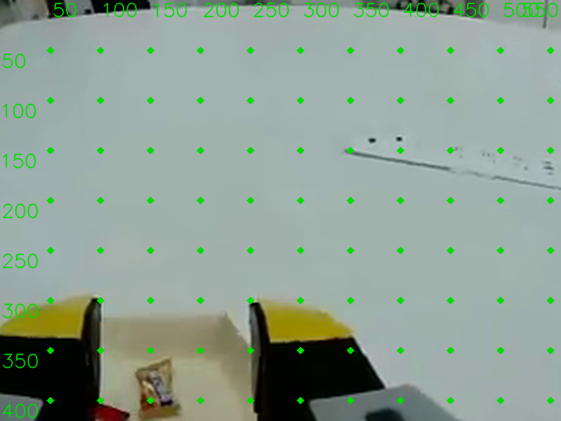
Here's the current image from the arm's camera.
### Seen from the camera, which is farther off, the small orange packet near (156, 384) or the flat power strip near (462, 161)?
the flat power strip

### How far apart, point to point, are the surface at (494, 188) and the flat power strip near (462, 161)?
roughly 5.5 centimetres

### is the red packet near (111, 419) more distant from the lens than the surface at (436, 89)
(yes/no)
no

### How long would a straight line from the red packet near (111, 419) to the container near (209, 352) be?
roughly 8.2 centimetres

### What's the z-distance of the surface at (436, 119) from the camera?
roughly 48.5 centimetres

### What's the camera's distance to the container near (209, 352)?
roughly 26.2 centimetres

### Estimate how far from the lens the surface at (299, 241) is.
roughly 35.6 centimetres

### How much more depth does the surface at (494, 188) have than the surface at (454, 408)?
roughly 15.3 centimetres

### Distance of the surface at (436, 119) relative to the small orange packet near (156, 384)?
roughly 43.7 centimetres

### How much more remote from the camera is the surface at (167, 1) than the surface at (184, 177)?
roughly 211.9 centimetres

